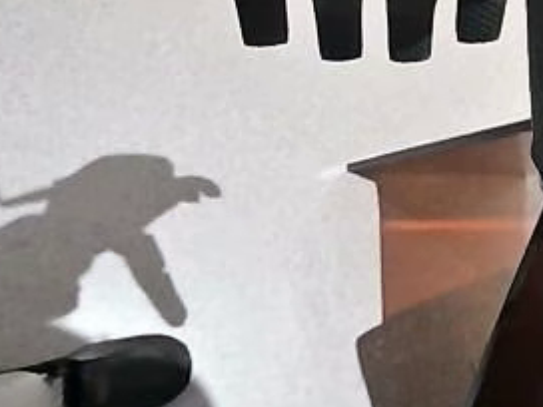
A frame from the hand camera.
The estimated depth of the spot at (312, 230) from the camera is 683 millimeters.
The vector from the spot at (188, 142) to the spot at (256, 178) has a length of 77 millimeters.
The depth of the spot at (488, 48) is 774 millimeters.
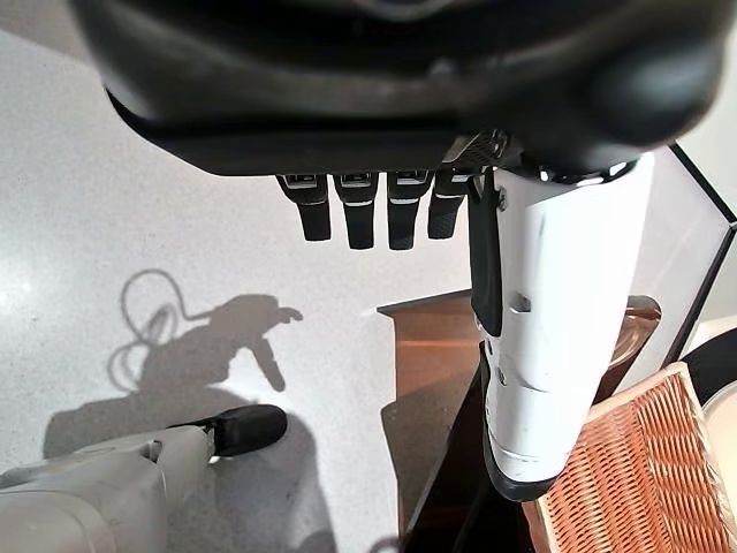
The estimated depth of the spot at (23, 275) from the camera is 523 millimeters.
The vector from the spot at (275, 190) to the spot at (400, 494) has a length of 573 millimeters.
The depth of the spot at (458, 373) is 727 millimeters.
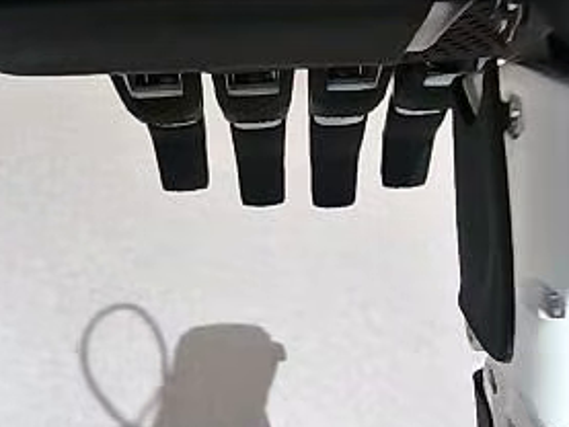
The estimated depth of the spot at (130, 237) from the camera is 628 millimeters.
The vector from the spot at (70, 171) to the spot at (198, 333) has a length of 205 millimeters.
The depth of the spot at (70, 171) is 652 millimeters.
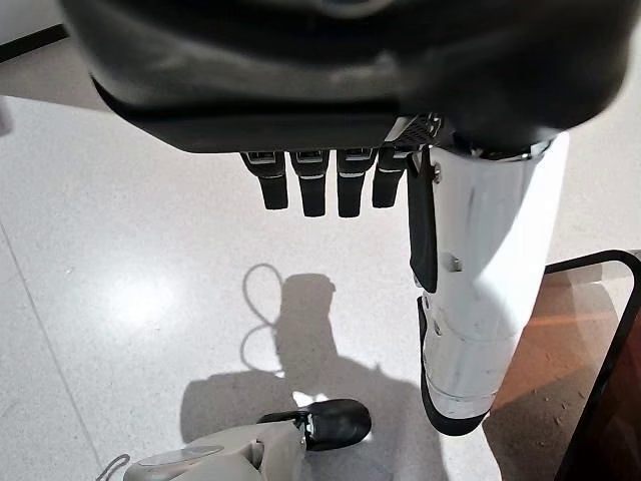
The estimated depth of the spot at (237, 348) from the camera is 550 millimeters.
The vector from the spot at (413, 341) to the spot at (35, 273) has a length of 687 millimeters.
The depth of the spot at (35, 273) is 584 millimeters.
